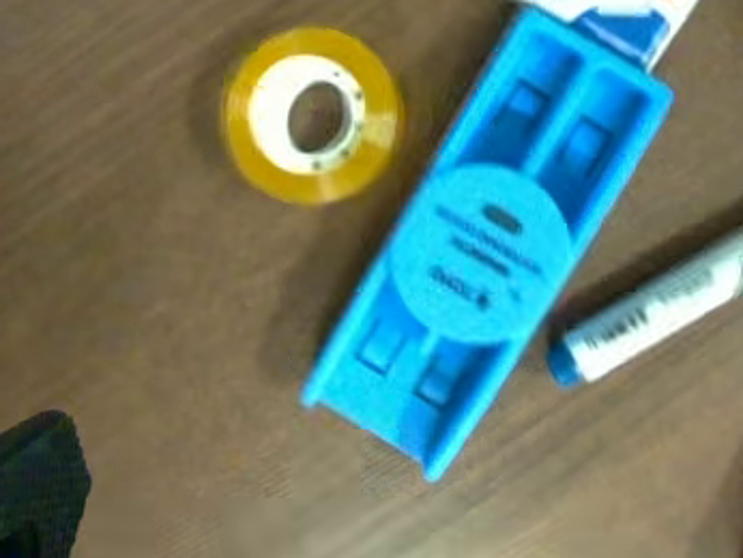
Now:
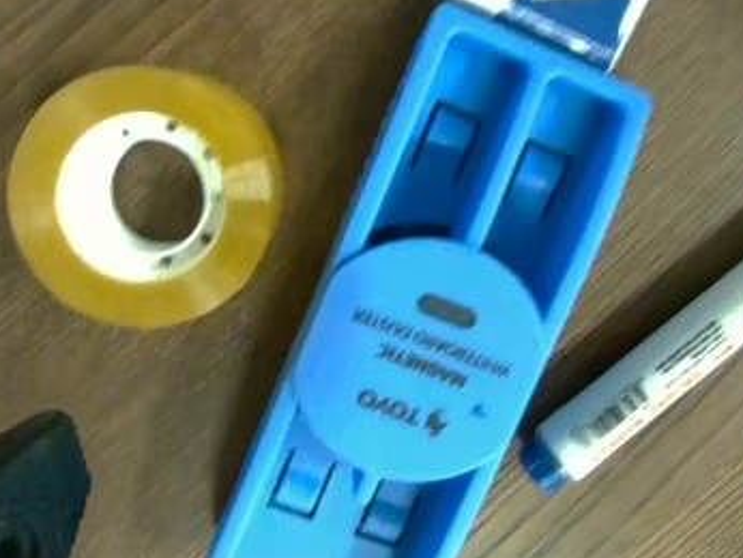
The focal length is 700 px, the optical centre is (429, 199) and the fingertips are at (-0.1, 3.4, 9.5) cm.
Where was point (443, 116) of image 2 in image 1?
[522, 91]
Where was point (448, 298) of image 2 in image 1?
[505, 210]
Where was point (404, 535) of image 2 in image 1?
[450, 402]
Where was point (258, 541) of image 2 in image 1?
[343, 385]
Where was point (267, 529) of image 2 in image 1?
[351, 376]
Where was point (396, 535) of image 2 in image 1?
[443, 401]
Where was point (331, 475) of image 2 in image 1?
[404, 343]
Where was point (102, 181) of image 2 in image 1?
[285, 102]
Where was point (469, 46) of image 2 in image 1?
[545, 42]
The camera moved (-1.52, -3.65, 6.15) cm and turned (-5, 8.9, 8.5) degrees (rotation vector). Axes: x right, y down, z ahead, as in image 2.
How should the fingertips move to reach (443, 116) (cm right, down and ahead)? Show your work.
In image 1: (522, 91)
Lens distortion: small
Corrected for the turn = (522, 91) rotated by (5, -8.9, -8.5) degrees = (392, 24)
Disparity in y = 24 - 116 = -92 px
Pixels from centre = 24 - 199 = -175 px
Depth = (focal length * move down - pixels from centre * move ahead) / disparity = (700 * (-3.65) - (-175) * 6.15) / (-92) = (-2555 - (-1076.25)) / (-92) = -1478.75 / (-92) = 16.1 cm
Right of the camera = (x - centre x) * depth / focal length = (443 - 429) * 16.1 / 700 = 0.3 cm
Down from the camera = (y - centre y) * depth / focal length = (116 - 199) * 16.1 / 700 = -1.9 cm
From the fingertips = (right, down, depth) - fingertips = (0.3, -1.9, 16.1) - (-0.1, 3.4, 9.5) = (0.4, -5.3, 6.6) cm
If I closed now, would that point be between the fingertips? no
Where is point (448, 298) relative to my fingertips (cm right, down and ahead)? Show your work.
In image 1: (505, 210)
Lens distortion: small
Corrected for the turn = (505, 210) rotated by (5, -8.9, -8.5) degrees = (393, 146)
Disparity in y = 146 - 298 = -152 px
Pixels from centre = 146 - 199 = -53 px
Depth = (focal length * move down - pixels from centre * move ahead) / disparity = (700 * (-3.65) - (-53) * 6.15) / (-152) = (-2555 - (-325.95)) / (-152) = -2229.05 / (-152) = 14.7 cm
Right of the camera = (x - centre x) * depth / focal length = (448 - 429) * 14.7 / 700 = 0.4 cm
Down from the camera = (y - centre y) * depth / focal length = (298 - 199) * 14.7 / 700 = 2.1 cm
From the fingertips = (right, down, depth) - fingertips = (0.4, 2.1, 14.7) - (-0.1, 3.4, 9.5) = (0.5, -1.3, 5.2) cm
If I closed now, would that point be between the fingertips? no
